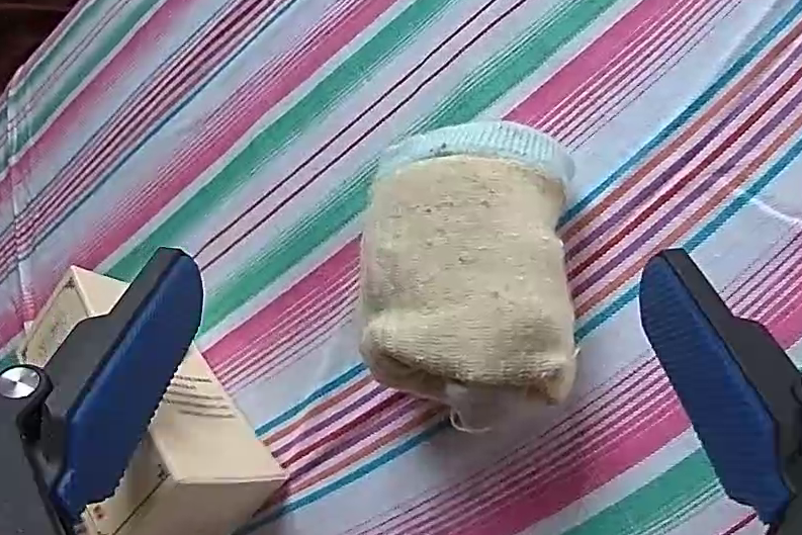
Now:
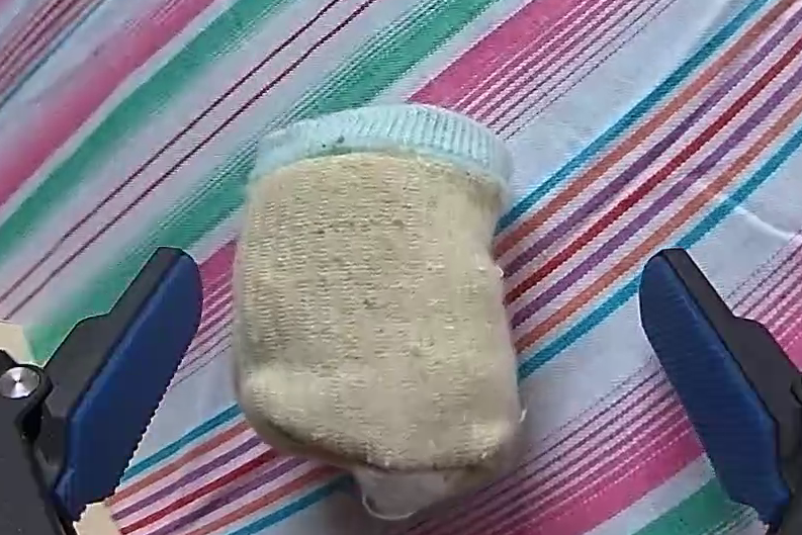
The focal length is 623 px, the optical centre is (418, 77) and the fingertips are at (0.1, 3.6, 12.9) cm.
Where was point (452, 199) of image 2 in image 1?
[525, 188]
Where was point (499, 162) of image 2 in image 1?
[562, 164]
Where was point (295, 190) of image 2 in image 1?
[410, 182]
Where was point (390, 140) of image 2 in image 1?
[480, 146]
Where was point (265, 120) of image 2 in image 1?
[384, 141]
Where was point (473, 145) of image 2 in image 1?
[542, 150]
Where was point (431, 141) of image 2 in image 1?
[510, 146]
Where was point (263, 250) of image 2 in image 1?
[384, 226]
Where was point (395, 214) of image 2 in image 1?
[483, 197]
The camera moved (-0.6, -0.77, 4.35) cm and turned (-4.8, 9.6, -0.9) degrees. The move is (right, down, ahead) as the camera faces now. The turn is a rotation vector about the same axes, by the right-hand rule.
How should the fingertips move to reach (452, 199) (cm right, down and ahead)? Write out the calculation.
Match in image 1: (525, 188)
Lens distortion: small
With the camera's turn undone = (525, 188) rotated by (4.8, -9.6, 0.9) degrees = (418, 134)
Parallax in y = 134 - 199 = -65 px
Pixels from centre = 134 - 77 = 57 px
Depth = (focal length × move down - pixels from centre × move ahead) / parallax = (623 × (-0.77) - 57 × 4.35) / (-65) = (-479.71 - 247.95) / (-65) = -727.66 / (-65) = 11.2 cm
Right of the camera = (x - centre x) × depth / focal length = (452 - 418) × 11.2 / 623 = 0.6 cm
Down from the camera = (y - centre y) × depth / focal length = (199 - 77) × 11.2 / 623 = 2.2 cm
Offset = (right, down, depth) - fingertips = (0.6, 2.2, 11.2) - (0.1, 3.6, 12.9) = (0.5, -1.4, -1.7) cm
Between the fingers? no
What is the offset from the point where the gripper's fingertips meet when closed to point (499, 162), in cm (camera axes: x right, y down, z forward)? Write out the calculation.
Match in image 1: (562, 164)
Lens distortion: small
With the camera's turn undone = (562, 164) rotated by (4.8, -9.6, 0.9) degrees = (453, 111)
Parallax in y = 111 - 162 = -51 px
Pixels from centre = 111 - 77 = 34 px
Depth = (focal length × move down - pixels from centre × move ahead) / parallax = (623 × (-0.77) - 34 × 4.35) / (-51) = (-479.71 - 147.9) / (-51) = -627.61 / (-51) = 12.3 cm
Right of the camera = (x - centre x) × depth / focal length = (499 - 418) × 12.3 / 623 = 1.6 cm
Down from the camera = (y - centre y) × depth / focal length = (162 - 77) × 12.3 / 623 = 1.7 cm
Offset = (right, down, depth) - fingertips = (1.6, 1.7, 12.3) - (0.1, 3.6, 12.9) = (1.5, -1.9, -0.6) cm
Between the fingers? no
